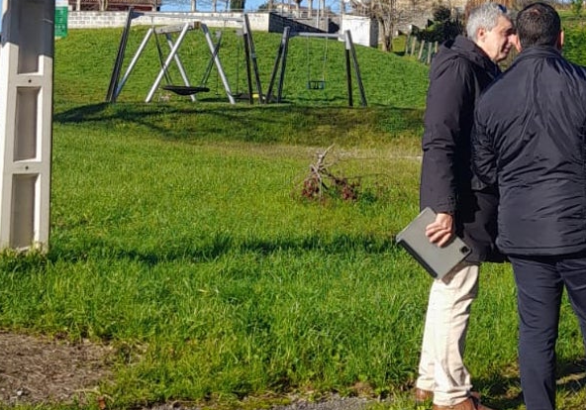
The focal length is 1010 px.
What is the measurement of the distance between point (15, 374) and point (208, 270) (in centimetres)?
192

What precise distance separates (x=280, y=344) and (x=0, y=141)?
2677mm

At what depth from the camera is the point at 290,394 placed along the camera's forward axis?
15.6ft

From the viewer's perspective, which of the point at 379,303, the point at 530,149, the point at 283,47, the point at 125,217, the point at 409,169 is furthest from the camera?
the point at 283,47

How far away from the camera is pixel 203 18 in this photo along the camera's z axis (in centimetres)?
2568

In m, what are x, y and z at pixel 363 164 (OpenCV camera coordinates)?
(1.05, -0.59, 14.93)

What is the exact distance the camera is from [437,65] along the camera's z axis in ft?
14.2

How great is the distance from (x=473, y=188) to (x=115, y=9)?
64386mm

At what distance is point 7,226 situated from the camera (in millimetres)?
6772

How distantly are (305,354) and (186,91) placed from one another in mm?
17587

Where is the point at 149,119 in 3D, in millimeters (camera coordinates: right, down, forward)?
(-2808, -1706, 20310)

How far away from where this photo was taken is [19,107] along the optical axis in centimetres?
683

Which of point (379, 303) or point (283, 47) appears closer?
point (379, 303)

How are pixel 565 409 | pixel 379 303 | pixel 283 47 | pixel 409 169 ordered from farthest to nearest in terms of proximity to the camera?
pixel 283 47
pixel 409 169
pixel 379 303
pixel 565 409

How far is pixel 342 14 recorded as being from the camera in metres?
73.6

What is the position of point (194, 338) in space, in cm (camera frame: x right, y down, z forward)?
(-49, 67, 532)

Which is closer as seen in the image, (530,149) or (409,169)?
(530,149)

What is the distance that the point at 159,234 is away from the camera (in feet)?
26.3

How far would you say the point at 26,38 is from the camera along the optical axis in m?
6.76

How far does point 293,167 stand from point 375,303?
314 inches

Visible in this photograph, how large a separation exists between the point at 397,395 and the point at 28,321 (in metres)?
2.18

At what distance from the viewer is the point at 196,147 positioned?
17537 millimetres

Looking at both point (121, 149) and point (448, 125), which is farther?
point (121, 149)
